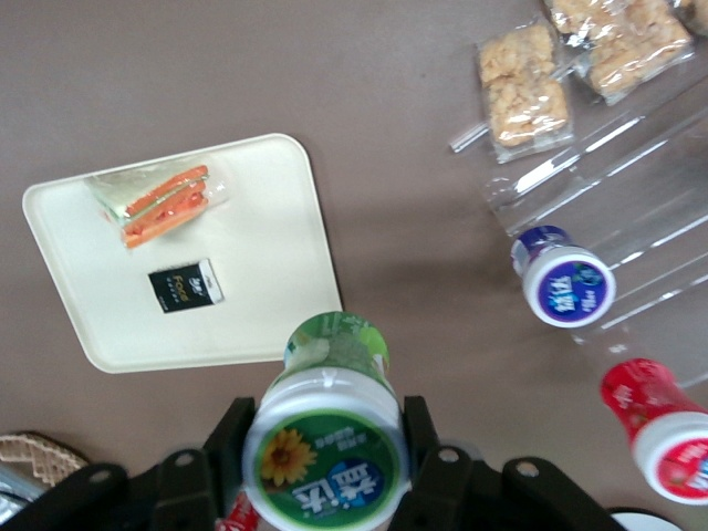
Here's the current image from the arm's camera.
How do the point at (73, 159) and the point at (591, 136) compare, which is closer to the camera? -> In the comparison between the point at (73, 159) and the point at (591, 136), the closer to the camera is the point at (591, 136).
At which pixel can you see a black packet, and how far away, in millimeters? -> (185, 284), 501 mm
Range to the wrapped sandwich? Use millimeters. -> Along the camera's viewing axis, the wrapped sandwich is 427 mm out.
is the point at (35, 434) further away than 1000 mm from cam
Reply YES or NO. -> NO.
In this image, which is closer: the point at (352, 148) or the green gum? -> Measured from the camera, the closer of the point at (352, 148) and the green gum is the green gum.
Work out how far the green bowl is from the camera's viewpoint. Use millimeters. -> No green bowl in view, so I can't say.
